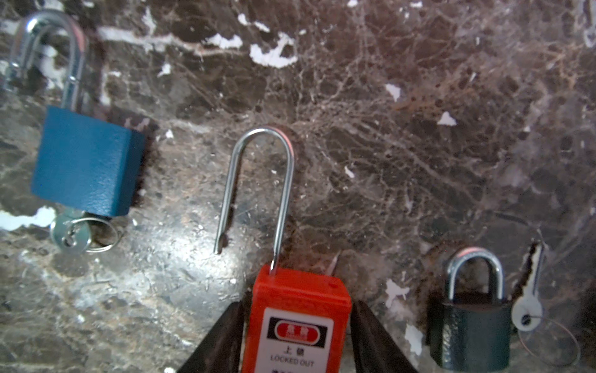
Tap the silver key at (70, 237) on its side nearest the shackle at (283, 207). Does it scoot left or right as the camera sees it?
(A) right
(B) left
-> (B)
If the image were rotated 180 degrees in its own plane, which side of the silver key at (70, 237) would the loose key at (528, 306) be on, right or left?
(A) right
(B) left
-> (B)
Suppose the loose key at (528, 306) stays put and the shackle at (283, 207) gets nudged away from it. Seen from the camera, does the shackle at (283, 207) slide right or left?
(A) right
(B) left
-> (B)
